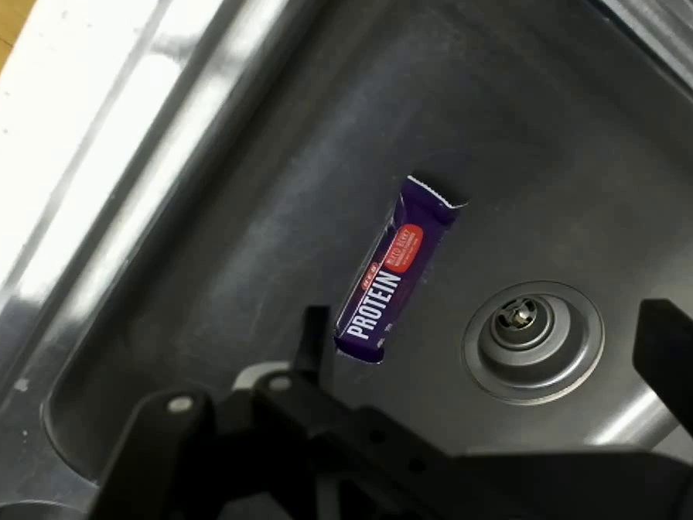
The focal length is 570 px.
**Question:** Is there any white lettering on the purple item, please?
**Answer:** Yes, there is.

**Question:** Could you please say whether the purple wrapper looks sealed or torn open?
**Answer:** The purple wrapper looks sealed.

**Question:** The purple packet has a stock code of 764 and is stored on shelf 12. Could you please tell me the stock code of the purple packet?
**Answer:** 764

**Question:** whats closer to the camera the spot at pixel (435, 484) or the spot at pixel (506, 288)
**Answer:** Comparing the spot at pixel (435, 484) with the spot at pixel (506, 288), the nearer to the camera is the spot at pixel (435, 484).

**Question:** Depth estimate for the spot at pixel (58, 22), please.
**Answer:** The spot at pixel (58, 22) sits 0.218m from the camera.

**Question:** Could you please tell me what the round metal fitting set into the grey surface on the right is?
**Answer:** A sink drain

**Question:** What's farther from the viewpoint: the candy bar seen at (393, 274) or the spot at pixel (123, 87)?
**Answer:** Of the candy bar seen at (393, 274) and the spot at pixel (123, 87), the more remote from the camera is the candy bar seen at (393, 274).

